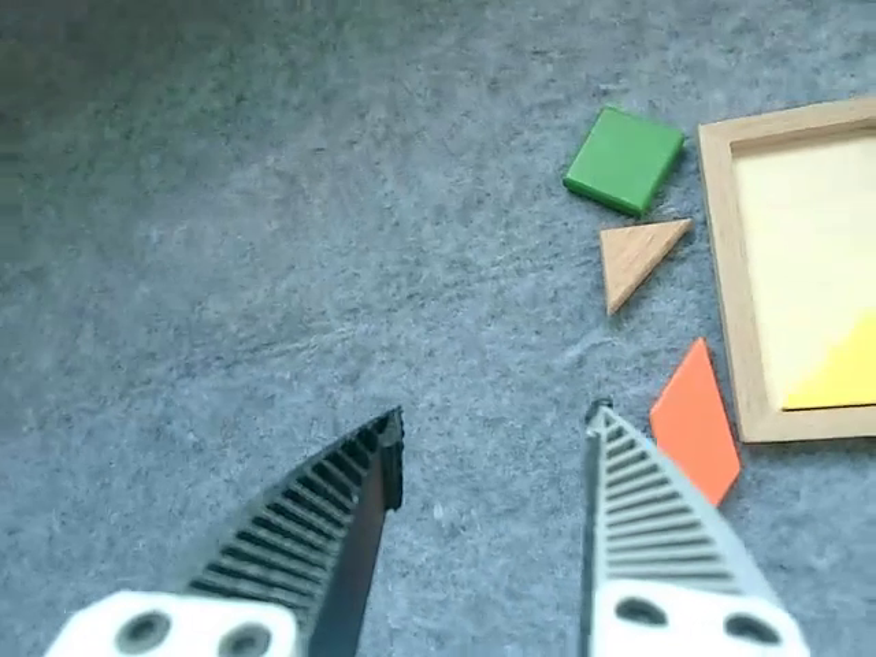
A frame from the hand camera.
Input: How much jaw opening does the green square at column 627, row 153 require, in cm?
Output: 3 centimeters.
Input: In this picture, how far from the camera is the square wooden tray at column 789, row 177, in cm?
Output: 23 centimeters.
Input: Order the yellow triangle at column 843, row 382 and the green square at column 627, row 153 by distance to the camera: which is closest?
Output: The yellow triangle.
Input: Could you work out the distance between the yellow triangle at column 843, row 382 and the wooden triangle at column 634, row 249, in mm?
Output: 83 millimeters.
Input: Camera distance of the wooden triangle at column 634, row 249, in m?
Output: 0.24 meters.
